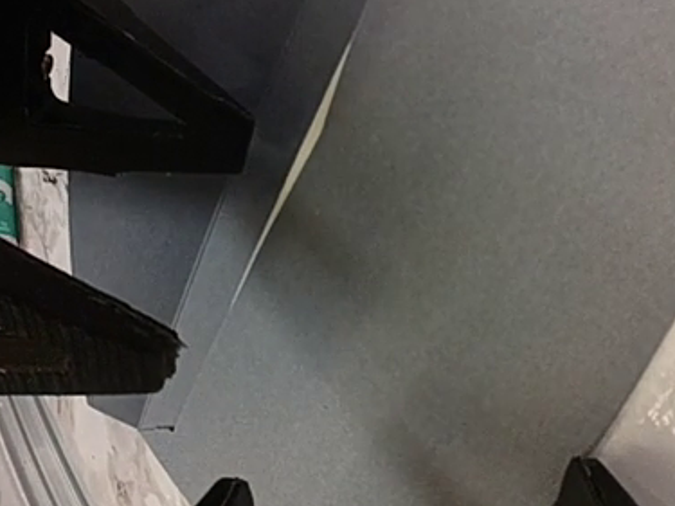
* **nearer item, the spot at (x=186, y=243) vs the spot at (x=616, y=209):** the spot at (x=616, y=209)
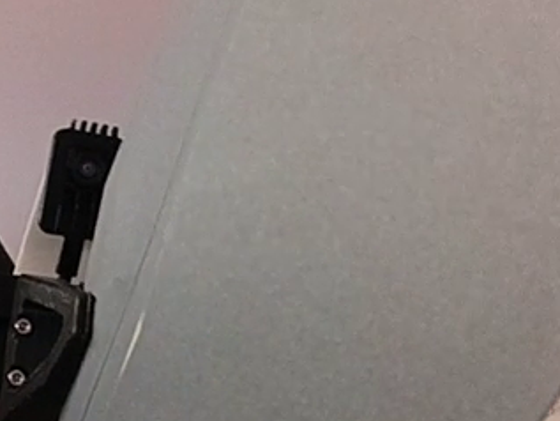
* **nearer item, the spot at (x=274, y=174) vs the spot at (x=143, y=372):** the spot at (x=274, y=174)
